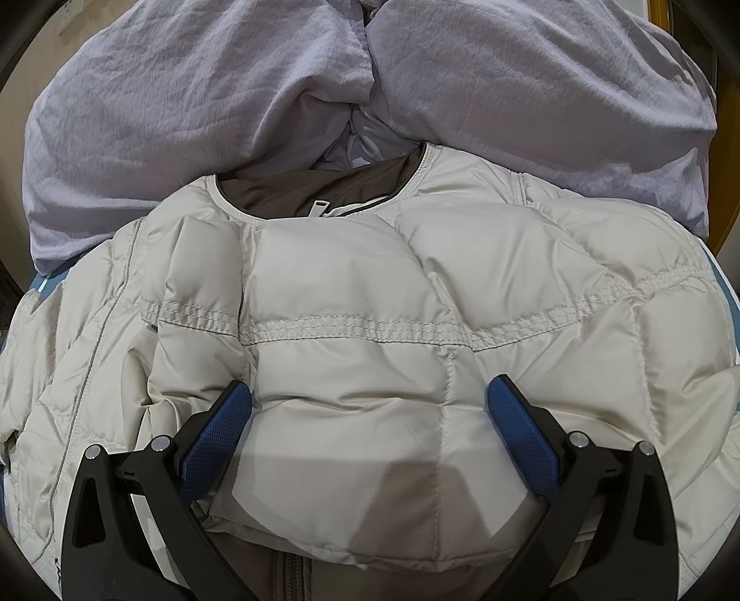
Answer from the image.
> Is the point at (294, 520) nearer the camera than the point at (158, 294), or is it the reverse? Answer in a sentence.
The point at (294, 520) is closest.
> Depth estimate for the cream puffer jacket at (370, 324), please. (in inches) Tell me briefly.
Close to 4.2in.
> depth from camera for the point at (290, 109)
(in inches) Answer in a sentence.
The point at (290, 109) sits about 7.8in away.
